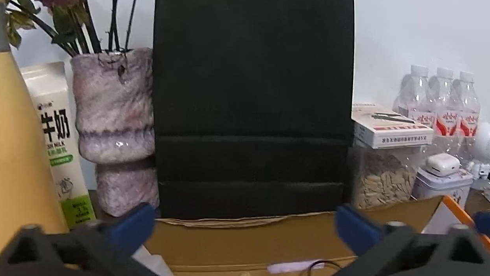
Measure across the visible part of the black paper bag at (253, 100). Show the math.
Actual size: about 25.0 cm
Endpoints: (153, 100), (351, 100)
Size in the image = 351 - 153 = 198 px
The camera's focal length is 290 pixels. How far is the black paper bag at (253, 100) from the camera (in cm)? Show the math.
Depth = focal length * actual size / size in the image = 290 * 25.0 / 198 = 36.6 cm
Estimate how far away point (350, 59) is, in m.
0.330
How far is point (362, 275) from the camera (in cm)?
6.5
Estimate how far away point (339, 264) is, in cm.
27.0
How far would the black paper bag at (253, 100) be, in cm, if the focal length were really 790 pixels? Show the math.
Depth = focal length * actual size / size in the image = 790 * 25.0 / 198 = 99.7 cm
